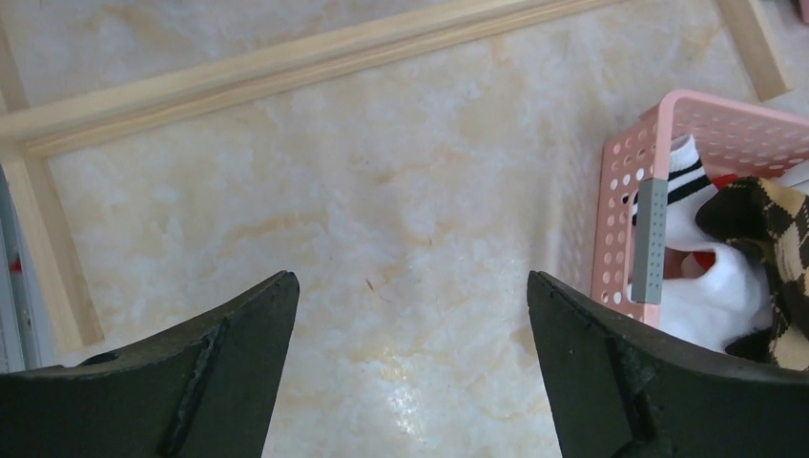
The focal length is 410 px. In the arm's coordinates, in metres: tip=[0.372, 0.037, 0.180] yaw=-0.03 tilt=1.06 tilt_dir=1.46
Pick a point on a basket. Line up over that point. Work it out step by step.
Basket: pixel (751, 137)
Where the gripper would land: (382, 295)
Error right in the image: about 0.273 m
Error up in the image: about 0.115 m
Image right, in the arm's axes = (cos(yaw), sin(yaw)) = (cos(-0.03), sin(-0.03)) = (1.000, -0.030)
Image up, in the arm's axes = (-sin(yaw), cos(yaw)) = (0.030, 1.000)
Move = error right * image right + error up * image up = 0.273 * (1.000, -0.030) + 0.115 * (0.030, 1.000) = (0.276, 0.107) m
Goal = tip + move = (0.372, 0.037) + (0.276, 0.107) = (0.648, 0.144) m
Distance to move = sqrt(0.276^2 + 0.107^2) = 0.296 m
Lined up already (within 0.02 m)? 0.296 >= 0.02, so no
